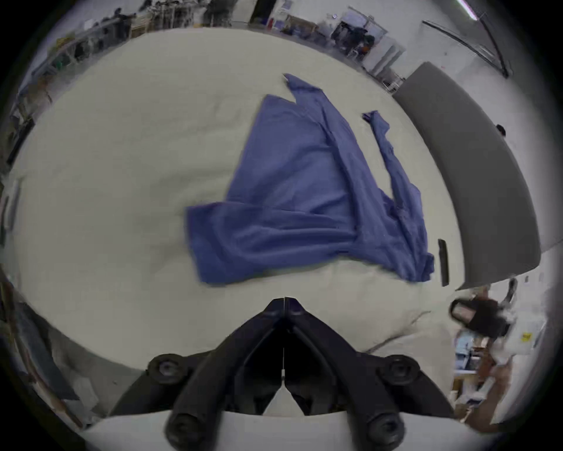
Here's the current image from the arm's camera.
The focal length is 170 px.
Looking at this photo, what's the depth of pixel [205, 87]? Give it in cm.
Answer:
about 24.3 cm
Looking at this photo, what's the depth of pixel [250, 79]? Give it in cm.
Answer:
about 28.9 cm
